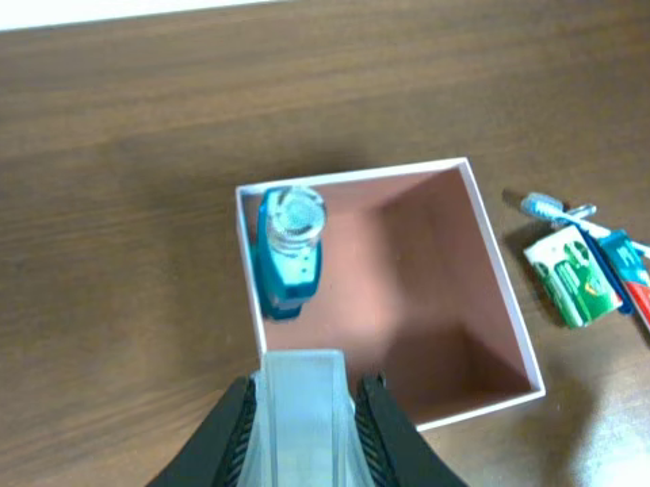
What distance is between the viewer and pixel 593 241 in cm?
46.1

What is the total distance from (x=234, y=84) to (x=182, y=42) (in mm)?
76

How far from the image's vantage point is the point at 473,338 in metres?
0.398

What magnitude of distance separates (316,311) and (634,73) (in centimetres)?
52.0

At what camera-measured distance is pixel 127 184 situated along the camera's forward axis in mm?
408

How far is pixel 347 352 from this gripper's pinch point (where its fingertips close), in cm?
30.5

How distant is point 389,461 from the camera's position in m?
0.061

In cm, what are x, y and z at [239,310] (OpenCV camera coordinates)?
(-7.7, 5.9, 38.9)

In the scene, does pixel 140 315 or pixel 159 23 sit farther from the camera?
pixel 159 23

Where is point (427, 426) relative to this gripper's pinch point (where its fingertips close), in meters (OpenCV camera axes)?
(0.077, 0.099, 0.223)

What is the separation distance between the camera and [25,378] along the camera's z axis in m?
0.342

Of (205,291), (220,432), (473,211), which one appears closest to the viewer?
(220,432)

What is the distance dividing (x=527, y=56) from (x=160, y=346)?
1.754 feet

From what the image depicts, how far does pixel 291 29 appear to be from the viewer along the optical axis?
1.636 feet

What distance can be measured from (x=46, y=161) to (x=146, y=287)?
15.7 cm

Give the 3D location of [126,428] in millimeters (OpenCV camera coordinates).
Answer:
(-159, 148, 344)

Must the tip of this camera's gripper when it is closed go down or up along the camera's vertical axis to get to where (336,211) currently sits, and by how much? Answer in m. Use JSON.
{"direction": "up", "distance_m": 0.064}

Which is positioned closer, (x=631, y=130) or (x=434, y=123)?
(x=434, y=123)

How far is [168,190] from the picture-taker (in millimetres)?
413

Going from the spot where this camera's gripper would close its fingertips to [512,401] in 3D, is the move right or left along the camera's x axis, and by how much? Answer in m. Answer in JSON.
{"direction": "right", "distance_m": 0.138}

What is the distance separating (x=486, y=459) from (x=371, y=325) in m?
0.152

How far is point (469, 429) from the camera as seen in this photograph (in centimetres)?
39.1

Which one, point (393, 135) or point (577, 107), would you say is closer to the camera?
point (393, 135)

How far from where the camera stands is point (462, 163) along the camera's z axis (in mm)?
373

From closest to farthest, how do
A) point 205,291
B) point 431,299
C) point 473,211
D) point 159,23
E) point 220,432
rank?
1. point 220,432
2. point 473,211
3. point 205,291
4. point 431,299
5. point 159,23

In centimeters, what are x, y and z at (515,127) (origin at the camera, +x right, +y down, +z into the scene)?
(21.7, -13.2, 50.8)
